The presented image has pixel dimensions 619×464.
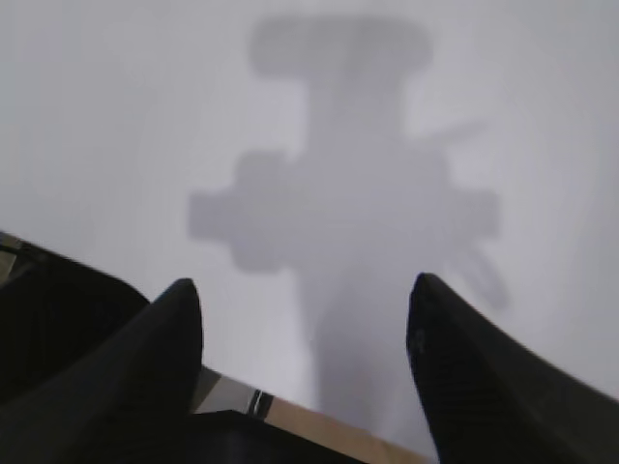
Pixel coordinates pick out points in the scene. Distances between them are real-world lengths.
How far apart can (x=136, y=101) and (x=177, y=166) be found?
3.1 cm

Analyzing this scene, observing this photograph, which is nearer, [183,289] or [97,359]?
[97,359]

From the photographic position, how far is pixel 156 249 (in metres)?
0.206

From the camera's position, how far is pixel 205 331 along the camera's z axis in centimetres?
20.9

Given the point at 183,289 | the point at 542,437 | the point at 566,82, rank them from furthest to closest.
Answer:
the point at 566,82, the point at 183,289, the point at 542,437

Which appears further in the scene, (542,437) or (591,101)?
(591,101)

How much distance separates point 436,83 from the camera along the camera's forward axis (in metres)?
0.195

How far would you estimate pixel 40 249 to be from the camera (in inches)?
8.09

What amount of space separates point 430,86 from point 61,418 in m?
0.174

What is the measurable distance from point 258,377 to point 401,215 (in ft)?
0.312

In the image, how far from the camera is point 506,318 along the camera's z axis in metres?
0.207

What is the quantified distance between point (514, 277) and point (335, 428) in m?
0.102

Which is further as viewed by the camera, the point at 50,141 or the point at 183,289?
the point at 50,141

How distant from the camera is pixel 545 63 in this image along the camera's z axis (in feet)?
0.636

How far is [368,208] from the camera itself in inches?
7.95

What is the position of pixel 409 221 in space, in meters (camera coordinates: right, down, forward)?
(0.042, 0.003, 0.202)

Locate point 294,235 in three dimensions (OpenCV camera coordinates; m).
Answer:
(-0.007, 0.009, 0.204)

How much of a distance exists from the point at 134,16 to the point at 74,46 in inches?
1.09

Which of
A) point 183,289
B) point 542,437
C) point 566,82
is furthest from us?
point 566,82

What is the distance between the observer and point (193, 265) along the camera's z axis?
0.677 ft

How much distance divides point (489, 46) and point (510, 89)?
19mm

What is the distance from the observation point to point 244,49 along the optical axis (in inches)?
7.69

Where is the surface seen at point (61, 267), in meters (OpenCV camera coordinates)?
(-0.108, 0.023, 0.206)
